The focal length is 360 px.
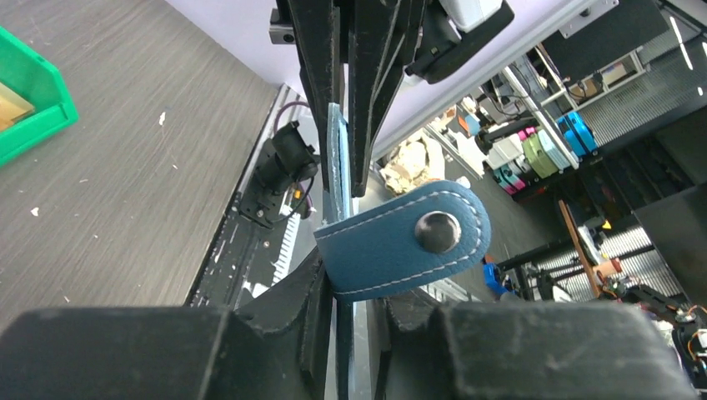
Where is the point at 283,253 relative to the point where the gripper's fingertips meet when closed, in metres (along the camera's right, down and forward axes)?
(-0.117, 0.070, 0.466)

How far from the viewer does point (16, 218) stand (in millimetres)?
382

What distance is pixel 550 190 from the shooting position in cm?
478.6

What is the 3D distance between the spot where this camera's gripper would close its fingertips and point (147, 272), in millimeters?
401

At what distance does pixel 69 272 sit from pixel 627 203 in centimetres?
521.7

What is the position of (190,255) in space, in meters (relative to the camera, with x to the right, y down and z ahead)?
(-0.227, 0.074, 0.500)

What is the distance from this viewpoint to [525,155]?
439.3 centimetres

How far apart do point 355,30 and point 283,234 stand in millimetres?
532

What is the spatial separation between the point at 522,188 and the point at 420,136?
4.064 metres

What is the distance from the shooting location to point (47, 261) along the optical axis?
0.383 metres

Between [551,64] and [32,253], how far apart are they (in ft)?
3.441

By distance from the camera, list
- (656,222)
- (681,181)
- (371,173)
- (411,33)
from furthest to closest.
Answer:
(681,181), (656,222), (371,173), (411,33)

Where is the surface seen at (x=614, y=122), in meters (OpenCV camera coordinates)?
(3.077, -0.948, 4.201)

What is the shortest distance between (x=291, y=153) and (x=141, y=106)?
24.3 centimetres

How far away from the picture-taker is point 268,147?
697 millimetres

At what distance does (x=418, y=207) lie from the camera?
83mm

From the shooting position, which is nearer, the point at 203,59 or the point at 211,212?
the point at 211,212

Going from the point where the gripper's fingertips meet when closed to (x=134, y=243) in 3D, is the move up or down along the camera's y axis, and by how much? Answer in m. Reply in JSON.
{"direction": "down", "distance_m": 0.035}

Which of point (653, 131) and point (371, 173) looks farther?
point (653, 131)

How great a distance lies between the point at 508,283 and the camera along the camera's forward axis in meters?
3.337

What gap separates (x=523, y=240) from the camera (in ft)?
14.526

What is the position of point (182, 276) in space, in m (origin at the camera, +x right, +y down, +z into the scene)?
(-0.228, 0.099, 0.478)

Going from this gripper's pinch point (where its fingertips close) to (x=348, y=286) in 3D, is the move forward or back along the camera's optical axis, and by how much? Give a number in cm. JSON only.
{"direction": "back", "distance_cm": 5.6}

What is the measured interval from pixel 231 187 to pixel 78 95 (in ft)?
0.796

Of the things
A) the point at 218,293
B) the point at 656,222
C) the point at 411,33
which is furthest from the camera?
the point at 656,222

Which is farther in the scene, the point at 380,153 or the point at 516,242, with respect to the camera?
the point at 516,242

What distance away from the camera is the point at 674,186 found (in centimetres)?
397.2
